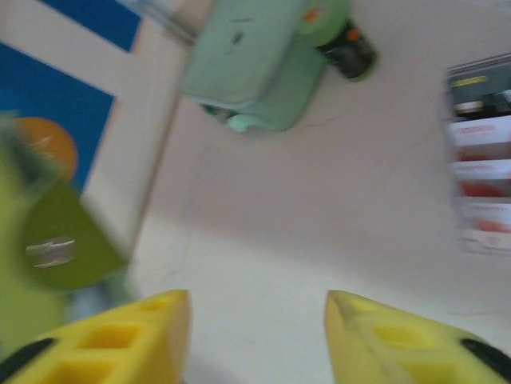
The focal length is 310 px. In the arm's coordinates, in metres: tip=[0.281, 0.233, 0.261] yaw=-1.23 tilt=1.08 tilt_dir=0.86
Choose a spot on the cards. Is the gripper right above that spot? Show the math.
Cards: pixel (483, 183)
Going straight down, the gripper lands at: (460, 320)
Gap right in the picture ≈ 0.046 m
Gap up in the picture ≈ 0.095 m
Picture right, in the arm's axes = (cos(yaw), sin(yaw)) = (cos(-1.23), sin(-1.23)) = (0.334, -0.942)
Picture up, in the arm's axes = (-sin(yaw), cos(yaw)) = (0.942, 0.334)
Move = gap right * picture right + gap up * picture up = 0.046 * (0.334, -0.942) + 0.095 * (0.942, 0.334) = (0.105, -0.012) m
New position = tip + move = (0.281, 0.233) + (0.105, -0.012) = (0.386, 0.221) m
Length of the move = sqrt(0.105^2 + (-0.012)^2) = 0.106 m
Lined up (within 0.02 m)? 0.106 >= 0.02, so no
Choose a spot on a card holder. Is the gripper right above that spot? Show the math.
Card holder: pixel (63, 240)
Going straight down, the gripper lands at: (460, 320)
Gap right in the picture ≈ -0.059 m
Gap up in the picture ≈ 0.022 m
Picture right, in the arm's axes = (cos(yaw), sin(yaw)) = (cos(-1.23), sin(-1.23)) = (0.334, -0.942)
Picture up, in the arm's axes = (-sin(yaw), cos(yaw)) = (0.942, 0.334)
Move = gap right * picture right + gap up * picture up = -0.059 * (0.334, -0.942) + 0.022 * (0.942, 0.334) = (0.001, 0.063) m
New position = tip + move = (0.281, 0.233) + (0.001, 0.063) = (0.282, 0.296) m
Length of the move = sqrt(0.001^2 + 0.063^2) = 0.063 m
Lined up (within 0.02 m)? 0.063 >= 0.02, so no
